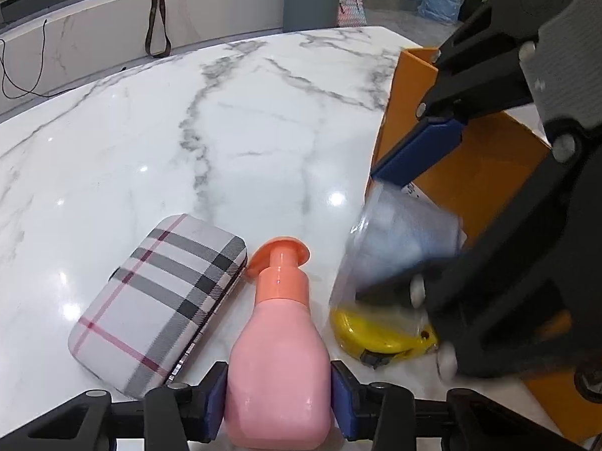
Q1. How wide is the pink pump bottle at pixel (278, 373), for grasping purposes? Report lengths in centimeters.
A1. 3.5 cm.

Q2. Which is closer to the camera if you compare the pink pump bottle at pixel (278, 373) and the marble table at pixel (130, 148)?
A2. The pink pump bottle.

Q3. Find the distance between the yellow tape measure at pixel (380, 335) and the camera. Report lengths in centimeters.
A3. 17.2 cm.

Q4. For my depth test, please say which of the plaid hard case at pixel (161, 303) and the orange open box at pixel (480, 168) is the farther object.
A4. The plaid hard case.

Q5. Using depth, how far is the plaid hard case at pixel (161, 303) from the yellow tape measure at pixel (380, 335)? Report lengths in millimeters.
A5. 107 mm.

